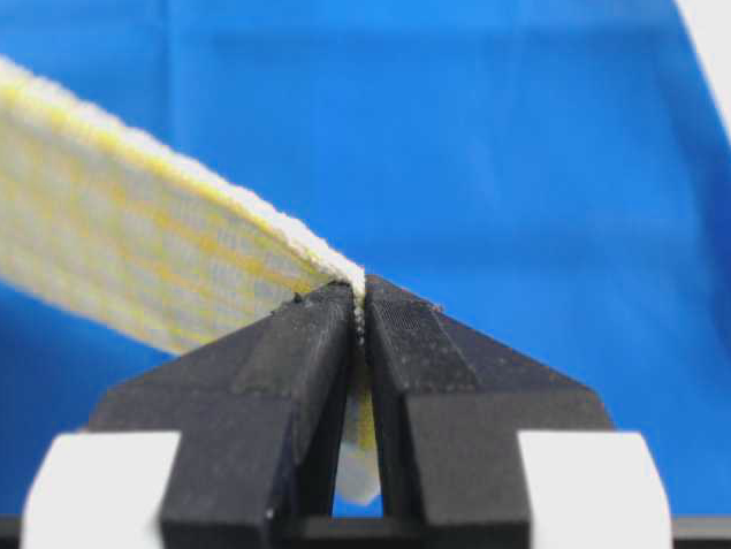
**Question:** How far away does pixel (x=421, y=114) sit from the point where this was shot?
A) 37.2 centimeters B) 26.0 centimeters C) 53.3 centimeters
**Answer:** A)

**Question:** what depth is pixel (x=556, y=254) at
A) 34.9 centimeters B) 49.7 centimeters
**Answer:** A)

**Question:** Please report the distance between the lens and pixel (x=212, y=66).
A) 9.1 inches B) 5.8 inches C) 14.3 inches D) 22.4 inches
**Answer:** C)

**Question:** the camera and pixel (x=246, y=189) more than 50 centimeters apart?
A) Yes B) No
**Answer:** B)

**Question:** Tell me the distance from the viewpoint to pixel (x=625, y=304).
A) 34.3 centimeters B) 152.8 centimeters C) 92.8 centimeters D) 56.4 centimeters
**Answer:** A)

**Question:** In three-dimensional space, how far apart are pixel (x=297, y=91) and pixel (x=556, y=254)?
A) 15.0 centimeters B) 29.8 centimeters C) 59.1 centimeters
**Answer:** A)

